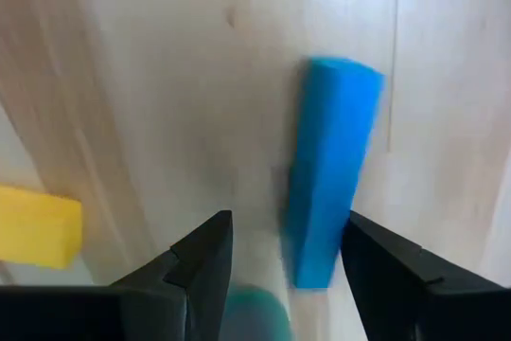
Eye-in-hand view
> Which way should the camera pan to bring the blue block seen at 343,84 to the middle of the frame: right or left?
A) right B) left
A)
> Looking from the camera, where would a wedge on the yellow block seen at 12,225 stop it from drifting sideways into the blue block seen at 343,84, right or left?
A) right B) left
A)
